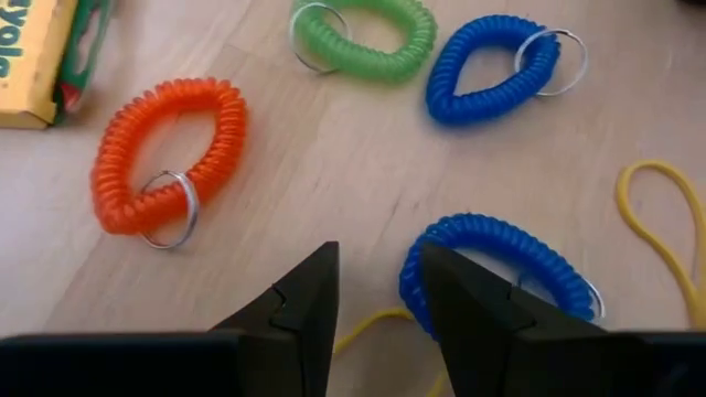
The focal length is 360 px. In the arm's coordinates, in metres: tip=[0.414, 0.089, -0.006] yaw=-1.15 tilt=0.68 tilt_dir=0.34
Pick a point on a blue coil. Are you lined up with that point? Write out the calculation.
Blue coil: pixel (496, 31)
Going straight down, the gripper lands at: (382, 260)
Offset right in the picture ≈ 0.046 m
Offset up in the picture ≈ 0.087 m
Picture right, in the arm's axes = (cos(yaw), sin(yaw)) = (cos(-1.15), sin(-1.15)) = (0.408, -0.913)
Picture up, in the arm's axes = (-sin(yaw), cos(yaw)) = (0.913, 0.408)
Move = offset right × picture right + offset up × picture up = 0.046 × (0.408, -0.913) + 0.087 × (0.913, 0.408) = (0.098, -0.007) m
Target = tip + move = (0.414, 0.089) + (0.098, -0.007) = (0.512, 0.082) m
Length of the move = √(0.098² + (-0.007)²) = 0.098 m
Lined up (within 0.02 m)? 0.098 ≥ 0.02, so no
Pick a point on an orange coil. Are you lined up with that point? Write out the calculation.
Orange coil: pixel (130, 214)
Going straight down, the gripper lands at: (382, 260)
Offset right in the picture ≈ -0.076 m
Offset up in the picture ≈ 0.011 m
Picture right, in the arm's axes = (cos(yaw), sin(yaw)) = (cos(-1.15), sin(-1.15)) = (0.408, -0.913)
Picture up, in the arm's axes = (-sin(yaw), cos(yaw)) = (0.913, 0.408)
Move = offset right × picture right + offset up × picture up = -0.076 × (0.408, -0.913) + 0.011 × (0.913, 0.408) = (-0.021, 0.074) m
Target = tip + move = (0.414, 0.089) + (-0.021, 0.074) = (0.393, 0.163) m
Length of the move = √((-0.021)² + 0.074²) = 0.077 m
Lined up (within 0.02 m)? 0.077 ≥ 0.02, so no
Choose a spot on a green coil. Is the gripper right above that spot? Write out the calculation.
Green coil: pixel (371, 64)
Going straight down, the gripper lands at: (382, 260)
Offset right in the picture ≈ -0.003 m
Offset up in the picture ≈ 0.070 m
Picture right, in the arm's axes = (cos(yaw), sin(yaw)) = (cos(-1.15), sin(-1.15)) = (0.408, -0.913)
Picture up, in the arm's axes = (-sin(yaw), cos(yaw)) = (0.913, 0.408)
Move = offset right × picture right + offset up × picture up = -0.003 × (0.408, -0.913) + 0.070 × (0.913, 0.408) = (0.063, 0.031) m
Target = tip + move = (0.414, 0.089) + (0.063, 0.031) = (0.477, 0.120) m
Length of the move = √(0.063² + 0.031²) = 0.070 m
Lined up (within 0.02 m)? 0.070 ≥ 0.02, so no
